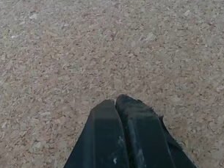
Q: What's the camera depth reading for the point at (x=148, y=122)? (in centimeters) Round it.
A: 8
Q: How far away does the point at (x=142, y=32) sit from the point where this was shot? (in centimeters) Round it.
A: 14
Q: Using depth, how far is the point at (x=217, y=163) from the point at (x=64, y=58)? (in centimeters) Round it.
A: 7
Q: How distant is the point at (x=193, y=166) from the point at (x=142, y=32)? (in centimeters) Round it.
A: 8
Q: Seen from the camera, which is farther off, the point at (x=64, y=58) or the point at (x=217, y=163)?
A: point at (x=64, y=58)
Q: Which is the more faraway one, the point at (x=61, y=162) or the point at (x=193, y=166)?
A: point at (x=61, y=162)
